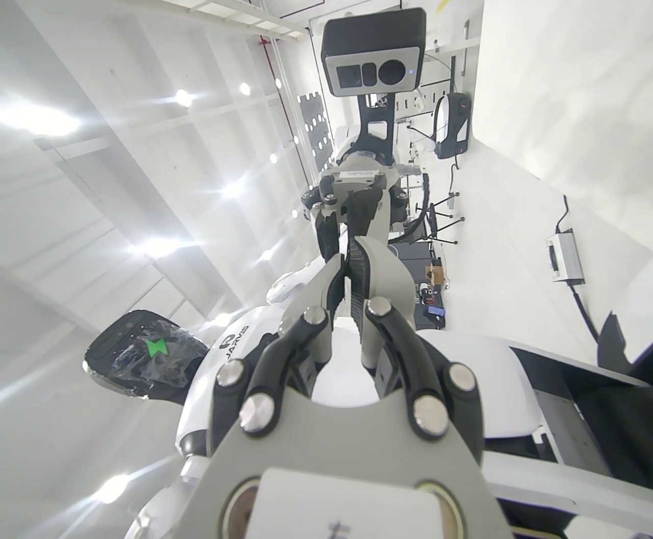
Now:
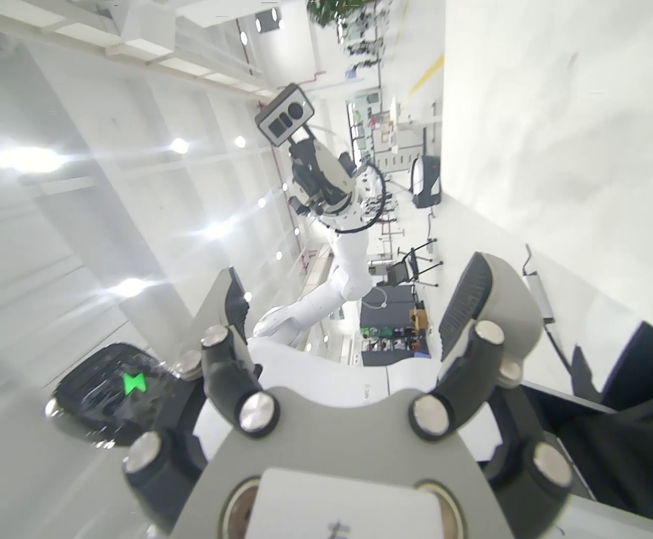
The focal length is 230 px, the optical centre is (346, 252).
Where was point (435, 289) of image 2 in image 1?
[454, 246]
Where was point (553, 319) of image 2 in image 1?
[583, 280]
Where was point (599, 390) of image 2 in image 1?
[631, 361]
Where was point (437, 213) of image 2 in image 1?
[462, 163]
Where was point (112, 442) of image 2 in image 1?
[146, 397]
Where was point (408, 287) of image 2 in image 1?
[426, 244]
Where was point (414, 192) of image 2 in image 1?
[437, 139]
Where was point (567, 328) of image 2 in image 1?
[597, 291]
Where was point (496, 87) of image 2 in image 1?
out of view
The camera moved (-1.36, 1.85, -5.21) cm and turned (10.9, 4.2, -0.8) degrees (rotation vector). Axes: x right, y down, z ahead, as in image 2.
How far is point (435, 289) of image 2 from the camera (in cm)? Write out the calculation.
In image 1: (454, 246)
Lens distortion: small
Corrected for the turn = (454, 246) rotated by (-10.9, -4.2, 0.8) degrees = (435, 291)
Parallax in y = 291 − 289 = 2 px, too small to triangulate
Estimated depth ≈ 381.0 cm
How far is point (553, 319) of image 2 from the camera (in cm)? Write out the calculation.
In image 1: (583, 280)
Lens distortion: small
Corrected for the turn = (583, 280) rotated by (-10.9, -4.2, 0.8) degrees = (559, 326)
Parallax in y = 326 − 319 = 7 px, too small to triangulate
Estimated depth ≈ 120.9 cm
